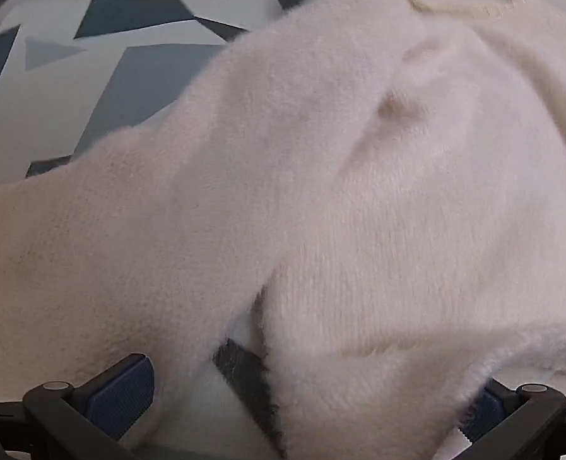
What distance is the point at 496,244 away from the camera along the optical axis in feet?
0.680

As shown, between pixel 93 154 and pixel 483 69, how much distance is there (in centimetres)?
27.7

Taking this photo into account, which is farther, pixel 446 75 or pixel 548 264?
pixel 446 75

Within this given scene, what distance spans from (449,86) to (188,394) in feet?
0.814

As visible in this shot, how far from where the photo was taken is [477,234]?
0.690 feet

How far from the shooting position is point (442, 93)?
0.277 m

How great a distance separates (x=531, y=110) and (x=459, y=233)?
146 mm

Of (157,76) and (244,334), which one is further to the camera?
(157,76)

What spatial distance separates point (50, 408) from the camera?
0.274 feet

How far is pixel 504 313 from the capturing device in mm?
182

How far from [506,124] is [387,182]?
11.3cm

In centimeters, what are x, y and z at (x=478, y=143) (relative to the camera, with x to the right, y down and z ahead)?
(11.4, -5.1, 25.5)

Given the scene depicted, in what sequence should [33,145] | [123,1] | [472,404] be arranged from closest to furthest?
[472,404], [33,145], [123,1]

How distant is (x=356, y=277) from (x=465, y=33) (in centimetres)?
27.7

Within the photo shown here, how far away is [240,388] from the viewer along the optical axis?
164mm

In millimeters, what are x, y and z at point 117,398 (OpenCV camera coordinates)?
(-44, 44, 112)

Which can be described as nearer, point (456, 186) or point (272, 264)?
point (272, 264)

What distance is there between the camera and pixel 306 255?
0.639 feet

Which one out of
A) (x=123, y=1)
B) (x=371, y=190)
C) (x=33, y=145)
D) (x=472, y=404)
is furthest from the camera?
(x=123, y=1)

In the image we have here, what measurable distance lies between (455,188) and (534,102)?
0.133 metres

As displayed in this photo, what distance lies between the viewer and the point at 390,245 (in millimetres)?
202

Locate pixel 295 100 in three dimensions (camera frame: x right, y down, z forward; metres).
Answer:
(0.006, -0.061, 0.214)

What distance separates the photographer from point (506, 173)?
0.241m
